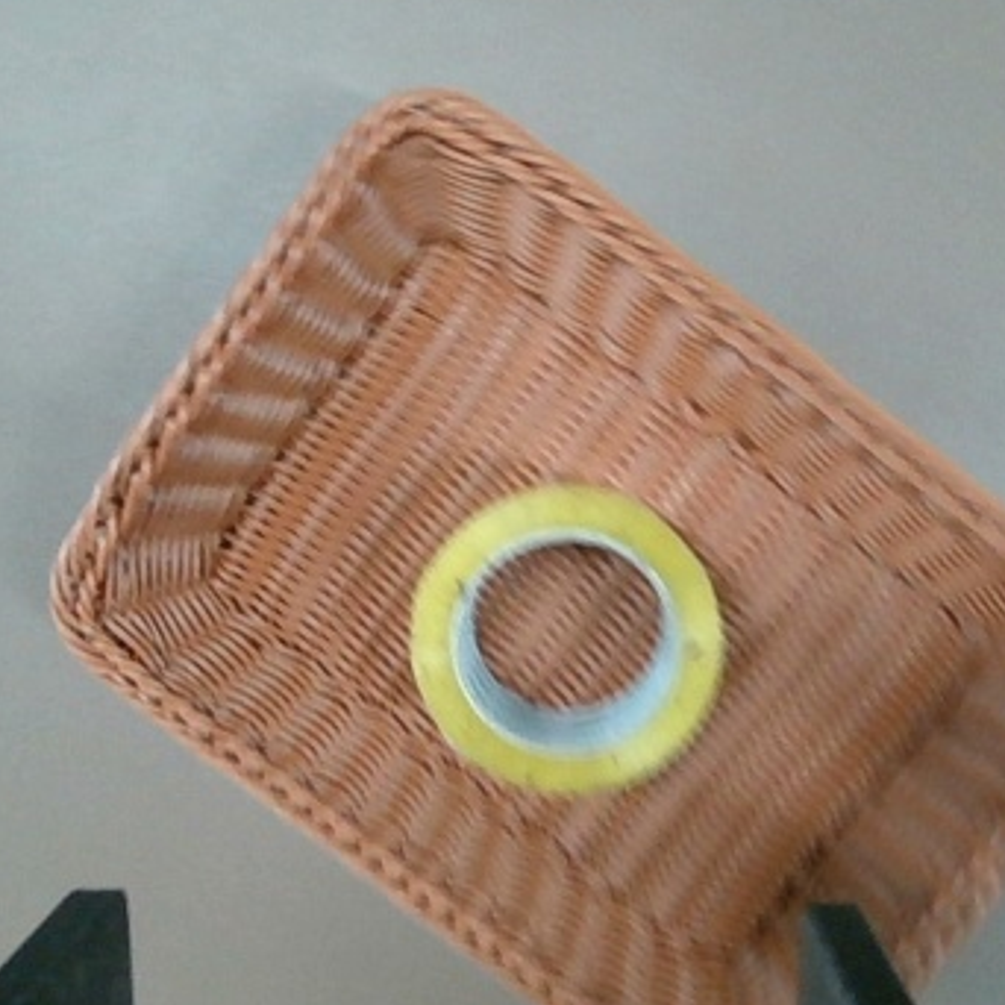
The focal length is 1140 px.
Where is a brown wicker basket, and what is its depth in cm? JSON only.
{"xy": [454, 330], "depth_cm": 45.2}
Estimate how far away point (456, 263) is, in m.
0.450
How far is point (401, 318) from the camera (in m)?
0.452
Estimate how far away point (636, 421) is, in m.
0.454
